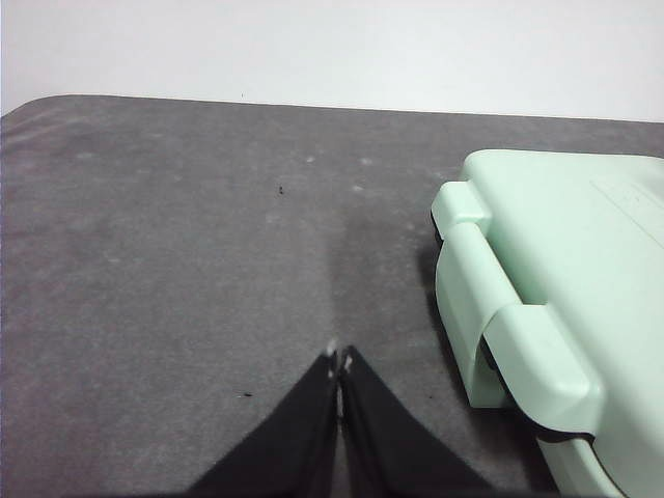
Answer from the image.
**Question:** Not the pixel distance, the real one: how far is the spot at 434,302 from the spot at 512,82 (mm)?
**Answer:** around 495mm

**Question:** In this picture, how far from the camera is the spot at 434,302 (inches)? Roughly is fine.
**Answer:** around 13in

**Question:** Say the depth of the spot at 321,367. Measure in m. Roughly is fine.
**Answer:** around 0.11m

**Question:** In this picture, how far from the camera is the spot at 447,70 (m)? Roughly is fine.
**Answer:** around 0.68m

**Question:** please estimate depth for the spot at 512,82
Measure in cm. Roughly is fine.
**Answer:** around 69cm

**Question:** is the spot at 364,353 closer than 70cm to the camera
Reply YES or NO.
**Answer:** YES

